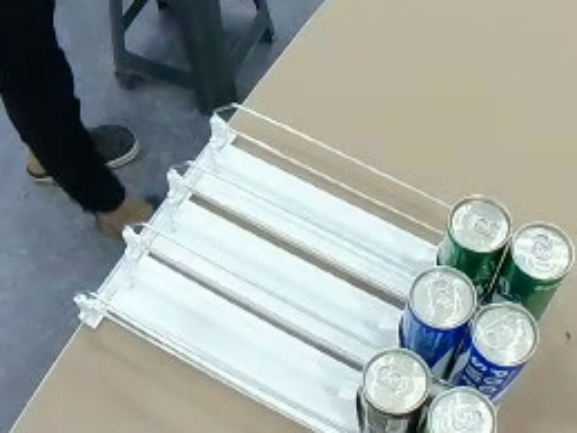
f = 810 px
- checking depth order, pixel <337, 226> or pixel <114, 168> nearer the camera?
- pixel <337, 226>
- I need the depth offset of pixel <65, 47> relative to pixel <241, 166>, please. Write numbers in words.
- one hundred thirty centimetres
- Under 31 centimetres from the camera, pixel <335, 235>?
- no
